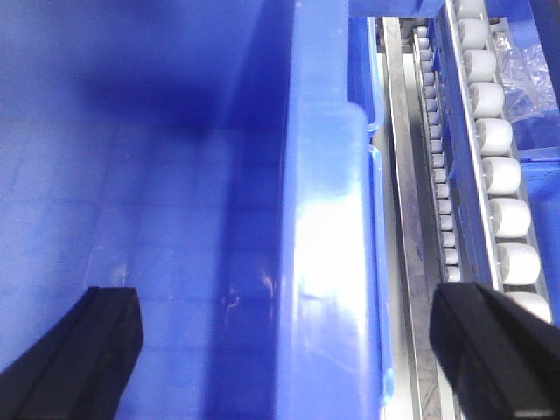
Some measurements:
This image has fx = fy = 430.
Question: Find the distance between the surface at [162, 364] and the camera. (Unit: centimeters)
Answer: I'd estimate 25.5 centimeters.

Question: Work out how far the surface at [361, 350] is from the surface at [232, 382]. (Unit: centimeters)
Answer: Somewhere around 16.5 centimeters.

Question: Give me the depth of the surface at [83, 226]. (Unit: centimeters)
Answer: 28.3 centimeters or so.

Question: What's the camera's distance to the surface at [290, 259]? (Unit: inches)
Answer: 4.9 inches or so.

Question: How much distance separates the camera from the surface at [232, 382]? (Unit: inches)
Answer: Maybe 10.0 inches.

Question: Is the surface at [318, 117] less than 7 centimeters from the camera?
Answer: No

